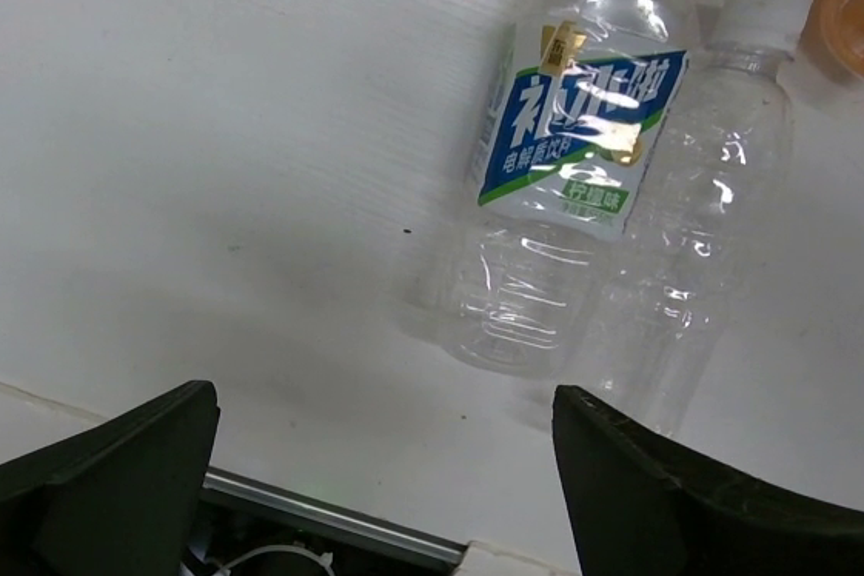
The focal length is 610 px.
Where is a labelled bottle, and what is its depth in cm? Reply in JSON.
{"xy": [593, 65], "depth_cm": 21.0}
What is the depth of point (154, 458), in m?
0.113
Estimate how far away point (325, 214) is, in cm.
29.5
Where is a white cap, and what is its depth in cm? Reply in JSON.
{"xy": [764, 16], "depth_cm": 22.0}
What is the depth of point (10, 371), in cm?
32.8
